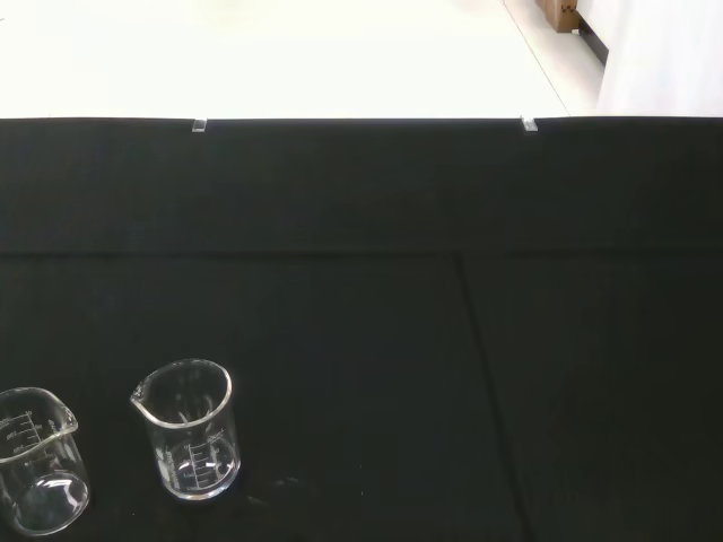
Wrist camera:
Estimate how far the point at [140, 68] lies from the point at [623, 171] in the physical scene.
2.31 metres
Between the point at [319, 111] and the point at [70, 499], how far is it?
2.19 metres
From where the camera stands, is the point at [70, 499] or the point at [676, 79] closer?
The point at [70, 499]
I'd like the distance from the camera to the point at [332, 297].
0.74 metres
